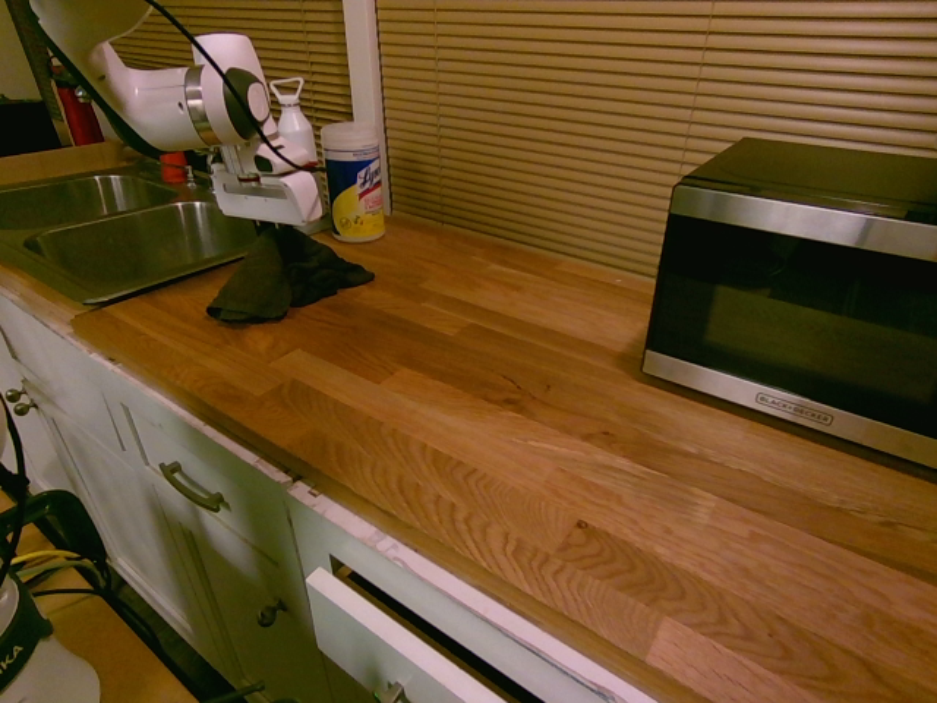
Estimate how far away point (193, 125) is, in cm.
70.5
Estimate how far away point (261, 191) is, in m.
0.86
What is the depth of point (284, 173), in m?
0.81
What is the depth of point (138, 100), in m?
0.69
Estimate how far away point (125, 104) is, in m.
0.68
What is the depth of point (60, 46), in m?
0.57
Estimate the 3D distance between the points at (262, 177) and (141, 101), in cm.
17.2
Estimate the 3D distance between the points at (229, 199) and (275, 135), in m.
0.14
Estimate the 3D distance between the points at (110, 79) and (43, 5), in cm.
11.8
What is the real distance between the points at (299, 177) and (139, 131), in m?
0.20
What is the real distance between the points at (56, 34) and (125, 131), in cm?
15.9
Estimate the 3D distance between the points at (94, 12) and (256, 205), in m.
0.38
